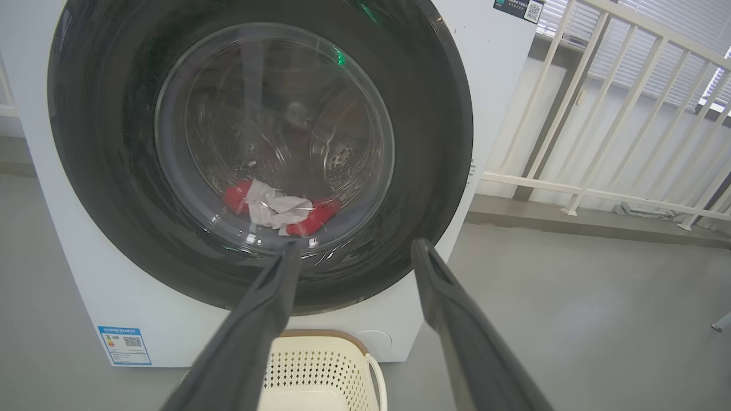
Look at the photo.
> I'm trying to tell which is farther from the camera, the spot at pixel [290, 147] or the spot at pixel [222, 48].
the spot at pixel [290, 147]
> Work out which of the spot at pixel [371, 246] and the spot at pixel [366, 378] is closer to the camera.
the spot at pixel [371, 246]
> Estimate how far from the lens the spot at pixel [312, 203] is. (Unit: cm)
48.0 cm
